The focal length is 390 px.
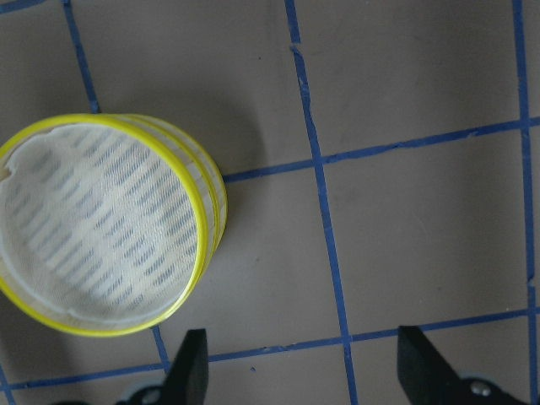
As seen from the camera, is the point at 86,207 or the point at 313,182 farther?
the point at 313,182

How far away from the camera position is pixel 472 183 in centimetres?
45.9

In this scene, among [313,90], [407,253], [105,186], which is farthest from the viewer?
[407,253]

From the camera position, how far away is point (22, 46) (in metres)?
0.44

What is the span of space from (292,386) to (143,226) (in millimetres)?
307

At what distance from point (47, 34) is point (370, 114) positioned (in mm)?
376

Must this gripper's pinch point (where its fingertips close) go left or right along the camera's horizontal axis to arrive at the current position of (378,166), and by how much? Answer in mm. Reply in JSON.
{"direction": "right", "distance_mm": 113}

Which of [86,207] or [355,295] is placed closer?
[86,207]

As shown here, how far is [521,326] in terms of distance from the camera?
1.631ft

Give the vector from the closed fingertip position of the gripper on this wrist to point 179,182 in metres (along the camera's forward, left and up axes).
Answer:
(0.221, 0.101, 0.077)

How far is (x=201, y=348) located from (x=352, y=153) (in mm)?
356

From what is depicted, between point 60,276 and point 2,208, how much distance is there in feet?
0.28

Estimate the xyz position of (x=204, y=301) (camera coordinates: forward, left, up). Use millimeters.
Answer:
(508, 87, -128)

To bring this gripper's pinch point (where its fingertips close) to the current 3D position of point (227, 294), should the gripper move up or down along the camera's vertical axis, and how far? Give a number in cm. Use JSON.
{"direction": "down", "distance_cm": 6.1}

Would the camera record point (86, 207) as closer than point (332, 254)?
Yes

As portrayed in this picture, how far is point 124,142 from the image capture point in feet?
1.22

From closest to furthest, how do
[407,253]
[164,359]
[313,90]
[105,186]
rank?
[105,186] → [313,90] → [407,253] → [164,359]

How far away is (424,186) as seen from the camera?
0.46 m

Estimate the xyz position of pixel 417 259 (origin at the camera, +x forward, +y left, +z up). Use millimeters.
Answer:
(483, -179, -70)

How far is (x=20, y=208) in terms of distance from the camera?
1.268 feet

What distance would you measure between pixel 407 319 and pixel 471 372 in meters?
0.12

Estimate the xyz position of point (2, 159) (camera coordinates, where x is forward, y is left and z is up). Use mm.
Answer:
(347, 239, 39)

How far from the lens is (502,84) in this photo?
43.2cm

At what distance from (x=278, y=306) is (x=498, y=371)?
0.30 m

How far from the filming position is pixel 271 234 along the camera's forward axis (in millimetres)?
483

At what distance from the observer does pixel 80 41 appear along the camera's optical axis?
17.35 inches

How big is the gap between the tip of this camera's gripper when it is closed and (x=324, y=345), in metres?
0.38
